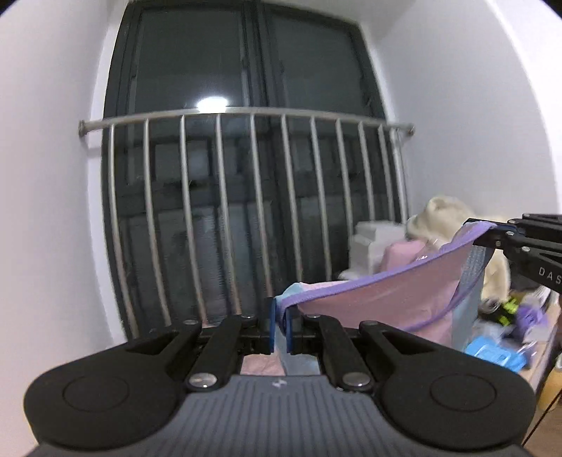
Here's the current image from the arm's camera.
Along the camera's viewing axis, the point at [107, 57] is 762 mm out.
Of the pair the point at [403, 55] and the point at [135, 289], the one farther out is the point at [403, 55].
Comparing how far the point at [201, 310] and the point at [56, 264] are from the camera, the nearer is the point at [56, 264].
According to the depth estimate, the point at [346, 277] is 1022 mm from the camera.
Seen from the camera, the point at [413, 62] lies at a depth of 1082 mm.
